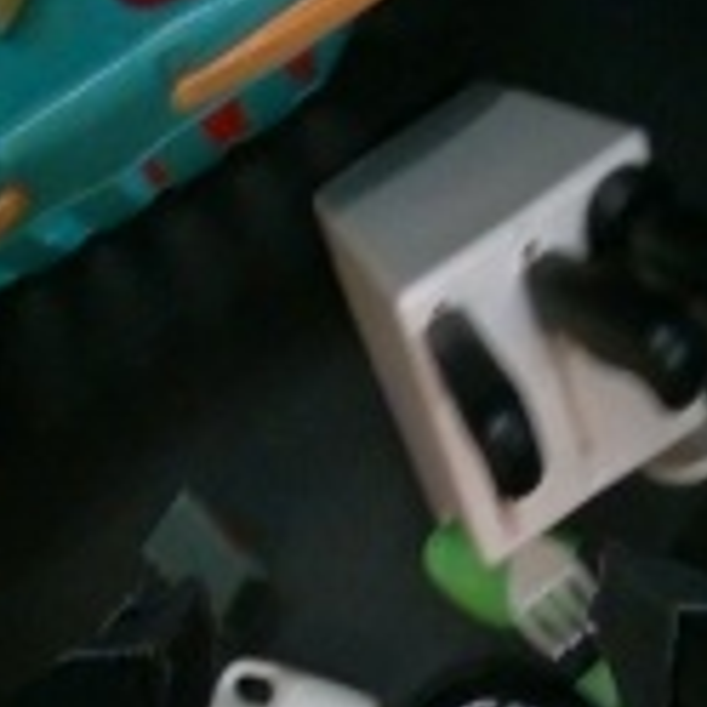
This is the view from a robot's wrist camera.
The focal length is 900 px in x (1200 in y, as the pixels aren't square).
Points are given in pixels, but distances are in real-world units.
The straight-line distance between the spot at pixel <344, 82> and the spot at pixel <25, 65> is 136mm.
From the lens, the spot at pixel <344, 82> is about 381mm away.
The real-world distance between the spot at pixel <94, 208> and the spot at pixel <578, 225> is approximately 174mm.
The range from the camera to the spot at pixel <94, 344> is 369mm.
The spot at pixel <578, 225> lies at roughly 254mm from the camera.
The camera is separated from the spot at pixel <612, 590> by 135mm.
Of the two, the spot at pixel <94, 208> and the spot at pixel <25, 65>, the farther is the spot at pixel <25, 65>.
